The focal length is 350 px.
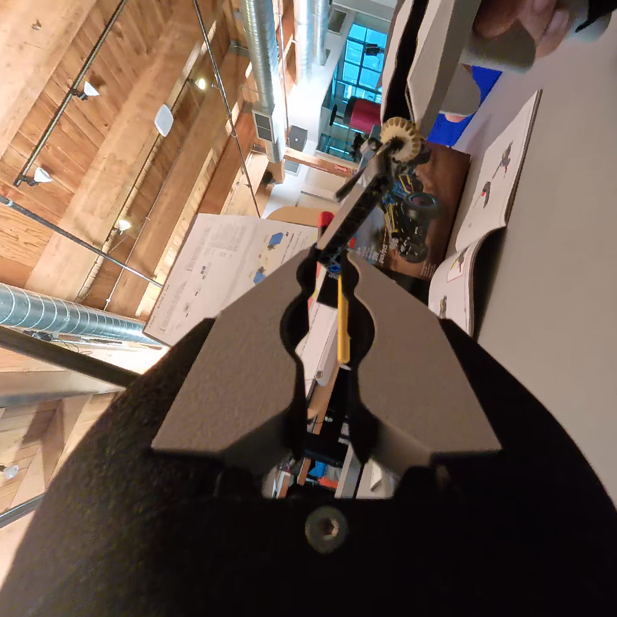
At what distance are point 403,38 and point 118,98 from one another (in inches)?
170.72

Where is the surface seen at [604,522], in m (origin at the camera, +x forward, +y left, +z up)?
(0.053, -0.047, -0.033)

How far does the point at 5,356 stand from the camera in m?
2.644

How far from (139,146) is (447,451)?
4209mm

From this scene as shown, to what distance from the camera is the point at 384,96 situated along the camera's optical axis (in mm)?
183

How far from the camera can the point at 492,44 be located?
15.0 cm

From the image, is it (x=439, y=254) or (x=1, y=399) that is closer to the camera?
(x=439, y=254)

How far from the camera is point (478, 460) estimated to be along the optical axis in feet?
0.205

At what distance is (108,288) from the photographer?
444.4 cm

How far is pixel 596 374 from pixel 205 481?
0.568ft

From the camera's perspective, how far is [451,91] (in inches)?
7.55

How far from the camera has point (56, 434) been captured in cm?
436.3

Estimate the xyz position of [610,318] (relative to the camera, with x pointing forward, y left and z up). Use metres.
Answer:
(0.152, -0.140, -0.004)

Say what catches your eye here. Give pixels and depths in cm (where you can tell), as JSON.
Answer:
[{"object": "tan gear", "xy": [400, 139], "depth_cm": 15.2}, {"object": "dark beam", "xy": [348, 220], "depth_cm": 12.5}, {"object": "yellow axle", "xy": [342, 323]}]

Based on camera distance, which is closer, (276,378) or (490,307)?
(276,378)

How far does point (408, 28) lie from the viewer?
0.178 metres

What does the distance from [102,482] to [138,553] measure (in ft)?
0.057
